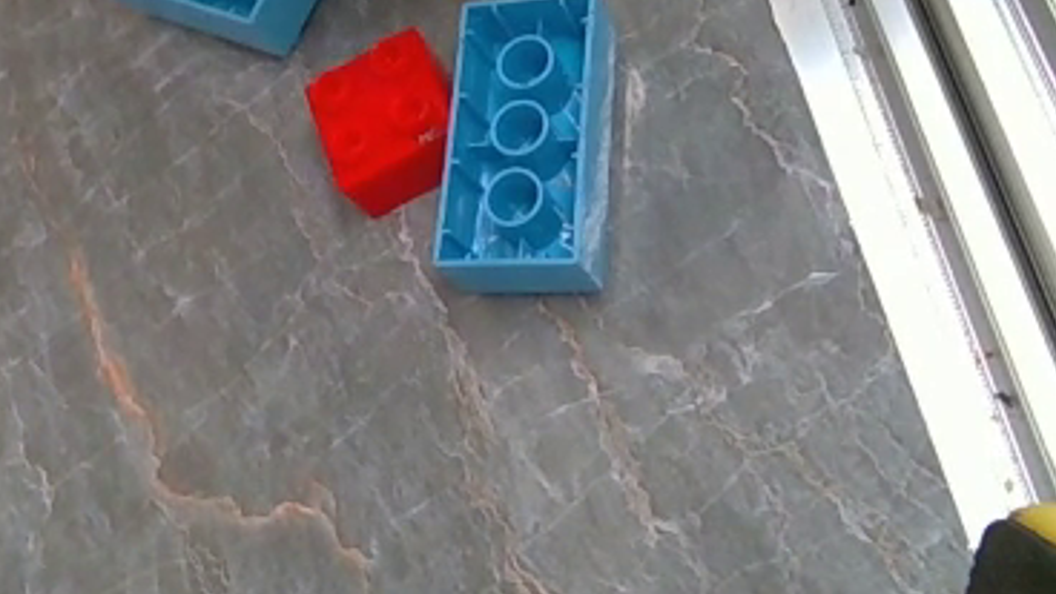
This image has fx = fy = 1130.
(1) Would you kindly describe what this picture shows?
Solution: The picture shows a few toy building bricks on a veined, marble-like surface, with a pale metallic frame or rail along the right side.
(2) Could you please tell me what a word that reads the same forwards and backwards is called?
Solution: A palindrome.
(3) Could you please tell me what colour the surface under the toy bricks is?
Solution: The surface is mostly grey, with lighter and orange-brown veins.
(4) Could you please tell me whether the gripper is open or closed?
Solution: I can't tell from this photo, as only a black and yellow object is partly visible in the bottom right corner.
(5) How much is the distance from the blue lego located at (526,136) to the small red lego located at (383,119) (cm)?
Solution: About 3.4cm, straight-line.
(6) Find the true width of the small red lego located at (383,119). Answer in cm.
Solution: The small red lego located at (383,119): about 3.2cm.
